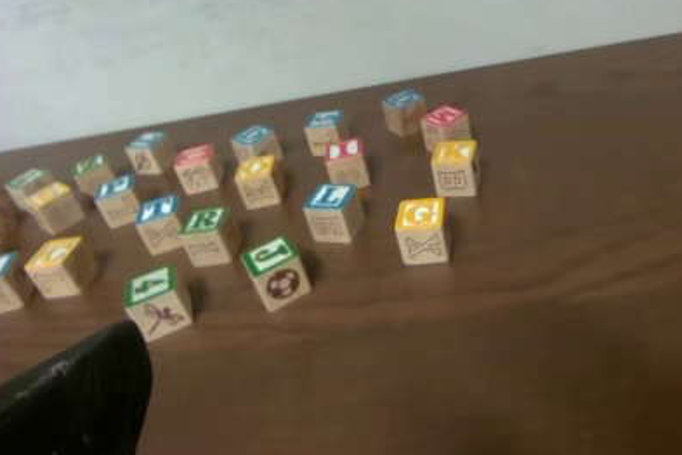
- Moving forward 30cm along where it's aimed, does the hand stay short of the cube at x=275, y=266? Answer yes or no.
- No
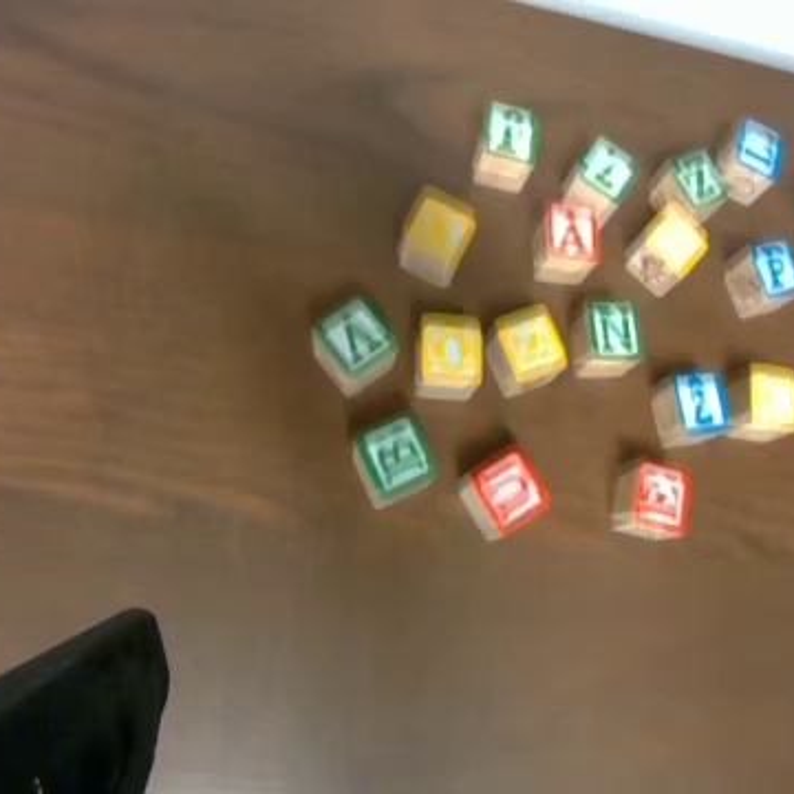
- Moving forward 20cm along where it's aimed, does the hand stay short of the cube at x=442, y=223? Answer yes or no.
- Yes
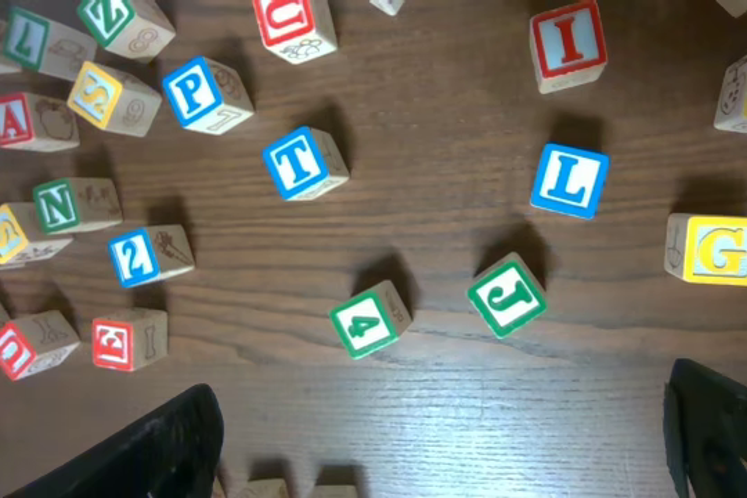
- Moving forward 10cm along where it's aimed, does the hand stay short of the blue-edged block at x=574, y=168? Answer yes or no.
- Yes
